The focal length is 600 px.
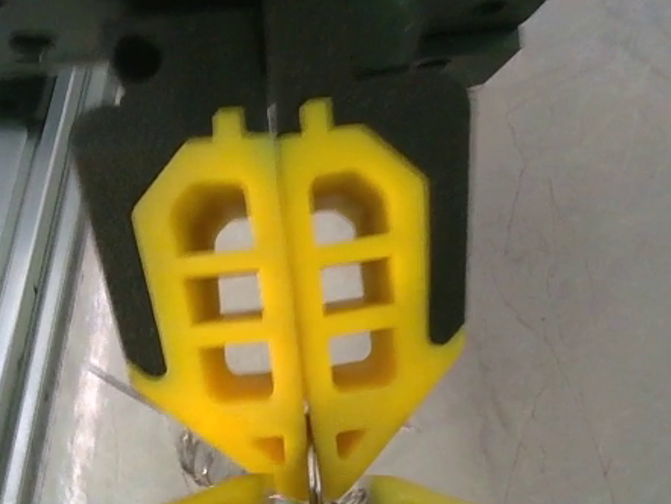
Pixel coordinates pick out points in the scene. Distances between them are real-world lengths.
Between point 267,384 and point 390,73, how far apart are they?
0.049 metres

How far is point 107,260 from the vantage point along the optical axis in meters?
0.082

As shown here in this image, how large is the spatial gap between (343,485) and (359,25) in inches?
2.74

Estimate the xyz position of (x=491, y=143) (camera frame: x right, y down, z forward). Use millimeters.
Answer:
(88, -61, 346)

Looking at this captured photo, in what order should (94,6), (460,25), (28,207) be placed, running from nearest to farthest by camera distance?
(94,6) → (460,25) → (28,207)

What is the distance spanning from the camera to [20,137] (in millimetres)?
328

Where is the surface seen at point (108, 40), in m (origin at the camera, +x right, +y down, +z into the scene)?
(-0.031, -0.029, 0.081)

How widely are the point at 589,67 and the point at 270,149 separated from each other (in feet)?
1.156

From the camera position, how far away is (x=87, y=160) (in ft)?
0.255

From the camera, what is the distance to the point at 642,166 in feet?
1.134

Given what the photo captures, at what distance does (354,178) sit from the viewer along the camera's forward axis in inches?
3.27

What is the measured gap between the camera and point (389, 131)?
0.080m

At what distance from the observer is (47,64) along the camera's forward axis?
0.092 m

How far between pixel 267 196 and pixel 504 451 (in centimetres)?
23.2

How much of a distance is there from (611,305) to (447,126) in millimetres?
261

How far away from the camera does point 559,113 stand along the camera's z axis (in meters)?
0.358

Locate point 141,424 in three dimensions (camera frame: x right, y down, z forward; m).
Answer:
(-0.089, 0.079, 0.266)

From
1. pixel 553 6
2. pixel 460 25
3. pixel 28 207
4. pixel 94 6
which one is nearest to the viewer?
pixel 94 6

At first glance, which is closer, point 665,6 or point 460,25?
point 460,25

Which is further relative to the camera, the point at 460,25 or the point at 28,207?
the point at 28,207

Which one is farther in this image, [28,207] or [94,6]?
[28,207]

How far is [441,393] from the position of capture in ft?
0.923

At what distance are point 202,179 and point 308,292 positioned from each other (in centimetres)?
2.2
